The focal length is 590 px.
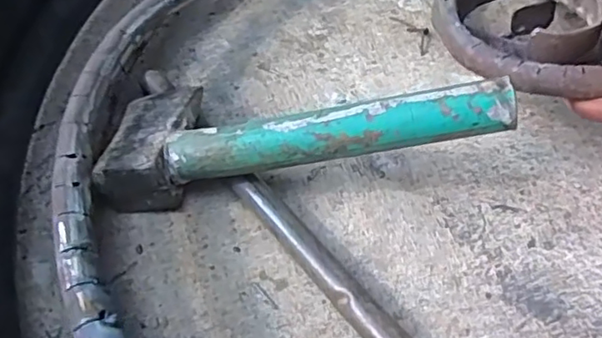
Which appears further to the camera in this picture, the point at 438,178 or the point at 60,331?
the point at 438,178

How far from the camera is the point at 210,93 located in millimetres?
472

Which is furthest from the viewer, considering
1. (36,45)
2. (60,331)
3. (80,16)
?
(80,16)

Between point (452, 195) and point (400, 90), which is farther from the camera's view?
point (400, 90)

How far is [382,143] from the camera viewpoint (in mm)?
343

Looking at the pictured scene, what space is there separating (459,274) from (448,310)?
25 millimetres

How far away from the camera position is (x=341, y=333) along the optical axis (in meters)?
0.33

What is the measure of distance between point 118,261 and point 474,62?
0.26 meters

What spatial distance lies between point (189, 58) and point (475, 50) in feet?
0.80

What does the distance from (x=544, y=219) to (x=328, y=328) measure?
0.15m

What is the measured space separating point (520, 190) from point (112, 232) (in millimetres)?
268

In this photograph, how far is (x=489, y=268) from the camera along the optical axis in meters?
0.35

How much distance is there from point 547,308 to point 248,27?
0.34 metres

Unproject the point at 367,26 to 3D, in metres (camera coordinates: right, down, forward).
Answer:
(0.059, -0.126, 0.511)

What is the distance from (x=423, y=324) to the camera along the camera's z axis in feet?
1.08

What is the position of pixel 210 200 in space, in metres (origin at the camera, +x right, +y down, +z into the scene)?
(-0.061, 0.021, 0.398)

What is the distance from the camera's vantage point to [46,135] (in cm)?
45.6

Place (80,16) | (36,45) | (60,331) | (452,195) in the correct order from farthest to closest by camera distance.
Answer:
(80,16) > (36,45) > (452,195) > (60,331)

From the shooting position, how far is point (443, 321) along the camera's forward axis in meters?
0.33

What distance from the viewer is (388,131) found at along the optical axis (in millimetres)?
340

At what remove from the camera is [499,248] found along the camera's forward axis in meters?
0.35

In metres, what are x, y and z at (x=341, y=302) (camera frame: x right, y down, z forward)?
(0.023, 0.074, 0.325)

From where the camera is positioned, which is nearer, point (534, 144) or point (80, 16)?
point (534, 144)
